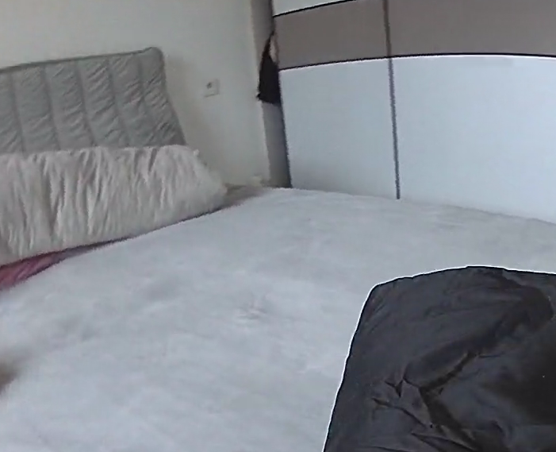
**Question:** does point (28, 148) sit closer to the lens than point (303, 84) does
Answer in JSON.
**Answer:** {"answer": true}

**Question:** Give me the depth of point (489, 106). (in feet) Roughly is fine. Answer in JSON.
**Answer:** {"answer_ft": 6}

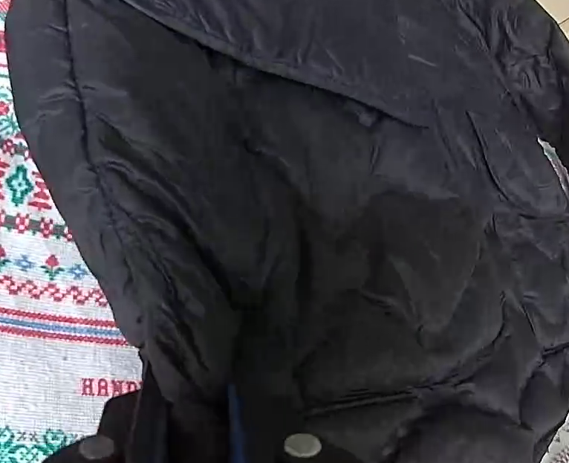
**Question:** does point (454, 183) sit closer to the lens than point (82, 89) does
Answer in JSON.
**Answer:** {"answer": false}

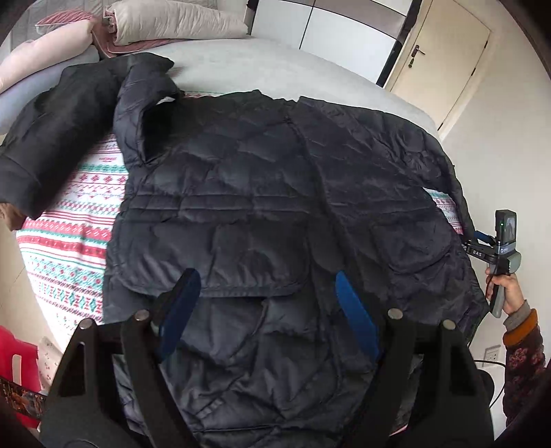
**Question:** does point (291, 347) sit closer to the lens than point (382, 146) does
Answer in JSON.
**Answer:** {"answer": true}

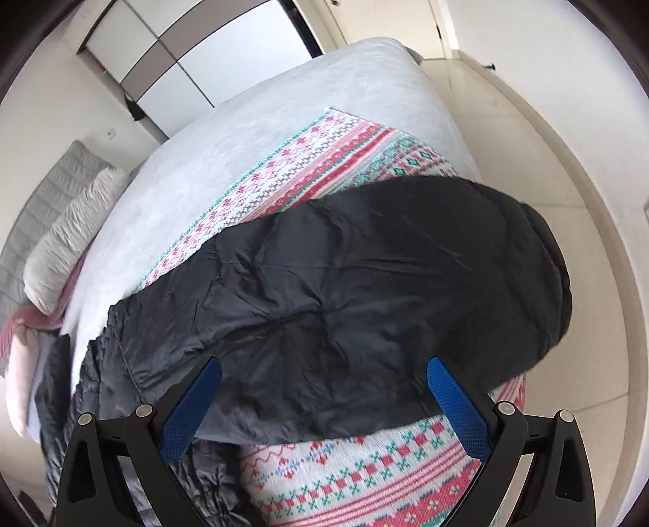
**Question:** does point (375, 81) sit closer to the lens than point (415, 240) does
Answer in JSON.
**Answer:** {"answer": false}

